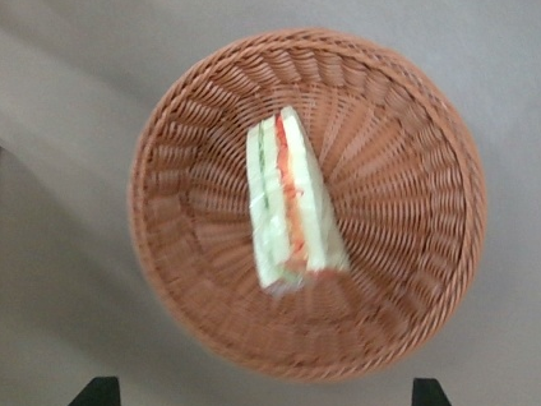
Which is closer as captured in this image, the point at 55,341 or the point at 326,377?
the point at 326,377

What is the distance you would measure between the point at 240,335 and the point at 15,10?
358 millimetres

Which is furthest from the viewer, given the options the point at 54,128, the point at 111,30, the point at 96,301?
the point at 96,301

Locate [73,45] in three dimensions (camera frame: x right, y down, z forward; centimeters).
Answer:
(-17.7, -14.2, 46.8)

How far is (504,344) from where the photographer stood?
443 mm

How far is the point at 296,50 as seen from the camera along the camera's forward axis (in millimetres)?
380

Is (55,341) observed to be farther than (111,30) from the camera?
Yes

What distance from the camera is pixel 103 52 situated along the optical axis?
46.4 cm

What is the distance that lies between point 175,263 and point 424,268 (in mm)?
222

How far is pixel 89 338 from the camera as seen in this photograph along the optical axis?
53.1 centimetres

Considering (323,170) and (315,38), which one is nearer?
(315,38)

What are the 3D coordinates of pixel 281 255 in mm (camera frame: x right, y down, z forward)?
(8, 36, 337)

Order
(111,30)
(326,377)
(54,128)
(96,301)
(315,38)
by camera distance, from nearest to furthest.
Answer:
(315,38) → (326,377) → (111,30) → (54,128) → (96,301)

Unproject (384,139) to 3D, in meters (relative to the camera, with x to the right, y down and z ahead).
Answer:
(0.097, -0.053, 0.414)

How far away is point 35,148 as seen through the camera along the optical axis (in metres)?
0.497

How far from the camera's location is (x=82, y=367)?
54.1 cm

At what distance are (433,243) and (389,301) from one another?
2.65 inches

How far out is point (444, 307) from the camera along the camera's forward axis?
15.37 inches

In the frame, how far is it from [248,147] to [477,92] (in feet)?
0.645

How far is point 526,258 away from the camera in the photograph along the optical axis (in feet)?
1.389

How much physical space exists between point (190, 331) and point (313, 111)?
0.722 ft

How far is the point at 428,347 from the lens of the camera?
0.458 m

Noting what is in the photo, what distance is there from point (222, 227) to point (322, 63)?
0.566ft
